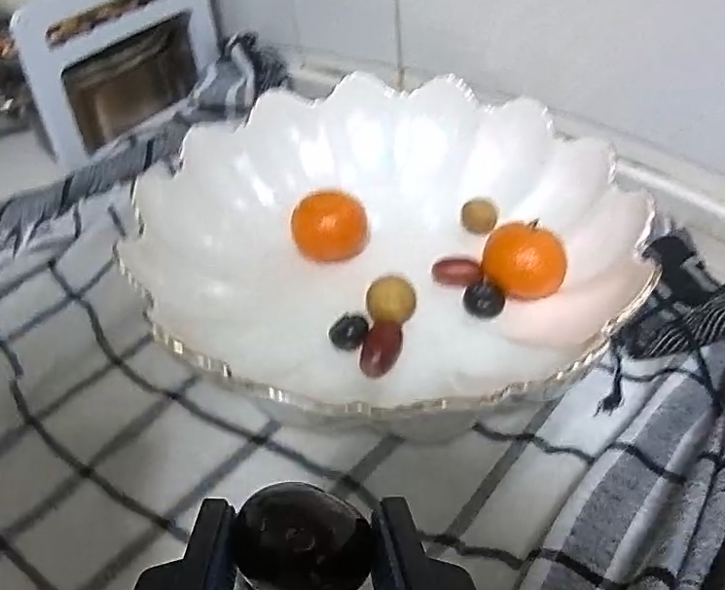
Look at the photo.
how far past the white bowl located at [606, 190] is the surface at [153, 59], depth-wise
roughly 154 millimeters
How far is the surface at [191, 82] from me, looking through this camera?
roughly 534 millimeters
Is the surface at [150, 560] more in the foreground than the surface at [443, 24]?
yes
